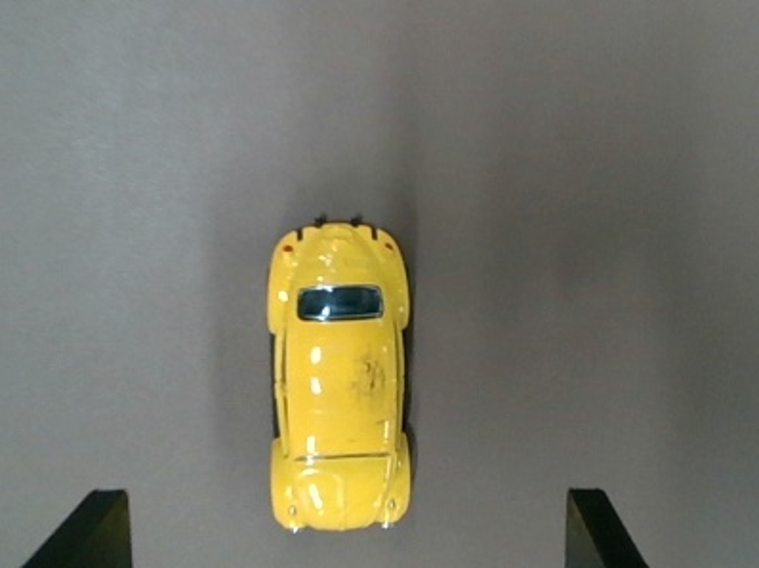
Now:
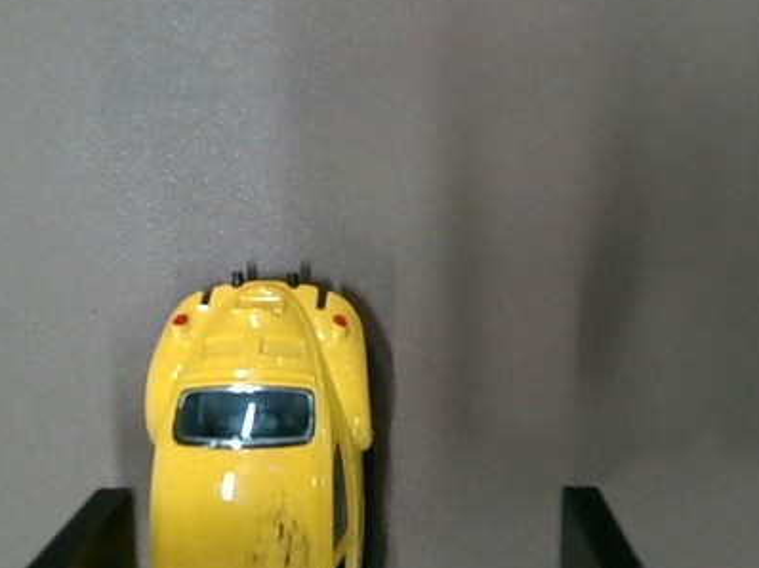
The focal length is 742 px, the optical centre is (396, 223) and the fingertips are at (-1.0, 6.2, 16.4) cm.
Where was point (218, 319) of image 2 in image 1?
[312, 246]
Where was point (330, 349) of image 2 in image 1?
[384, 264]
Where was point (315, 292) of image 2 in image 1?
[369, 229]
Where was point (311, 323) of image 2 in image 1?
[371, 248]
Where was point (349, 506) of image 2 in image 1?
[399, 359]
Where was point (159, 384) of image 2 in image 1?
[281, 283]
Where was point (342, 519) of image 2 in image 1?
[398, 362]
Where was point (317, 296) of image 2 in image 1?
[371, 232]
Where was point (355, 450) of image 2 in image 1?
[399, 327]
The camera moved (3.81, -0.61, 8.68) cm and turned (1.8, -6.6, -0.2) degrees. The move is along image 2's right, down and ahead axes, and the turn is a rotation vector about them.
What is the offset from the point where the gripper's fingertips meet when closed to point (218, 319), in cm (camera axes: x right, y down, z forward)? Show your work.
Same point in image 1: (312, 246)
Lens distortion: small
Corrected for the turn = (312, 246) rotated by (-1.8, 6.6, 0.2) degrees = (398, 269)
Shift in x = 398 - 218 = 180 px
Pixels from centre = 398 - 396 = 2 px
Depth = (focal length * move right - pixels from centre * move ahead) / shift = (742 * 3.81 - 2 * 8.68) / 180 = (2827.02 - 17.36) / 180 = 2809.66 / 180 = 15.6 cm
Right of the camera = (x - centre x) * depth / focal length = (218 - 396) * 15.6 / 742 = -3.7 cm
Down from the camera = (y - centre y) * depth / focal length = (319 - 223) * 15.6 / 742 = 2.0 cm
From the fingertips = (right, down, depth) - fingertips = (-3.7, 2.0, 15.6) - (-1.0, 6.2, 16.4) = (-2.7, -4.2, -0.8) cm
Is that point where the fingertips would close? no
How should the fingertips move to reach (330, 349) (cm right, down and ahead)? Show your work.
Same point in image 1: (384, 264)
Lens distortion: small
Corrected for the turn = (384, 264) rotated by (-1.8, 6.6, 0.2) degrees = (470, 288)
Shift in x = 470 - 330 = 140 px
Pixels from centre = 470 - 396 = 74 px
Depth = (focal length * move right - pixels from centre * move ahead) / shift = (742 * 3.81 - 74 * 8.68) / 140 = (2827.02 - 642.32) / 140 = 2184.7 / 140 = 15.6 cm
Right of the camera = (x - centre x) * depth / focal length = (330 - 396) * 15.6 / 742 = -1.4 cm
Down from the camera = (y - centre y) * depth / focal length = (349 - 223) * 15.6 / 742 = 2.6 cm
From the fingertips = (right, down, depth) - fingertips = (-1.4, 2.6, 15.6) - (-1.0, 6.2, 16.4) = (-0.4, -3.6, -0.8) cm
Is that point where the fingertips would close? no
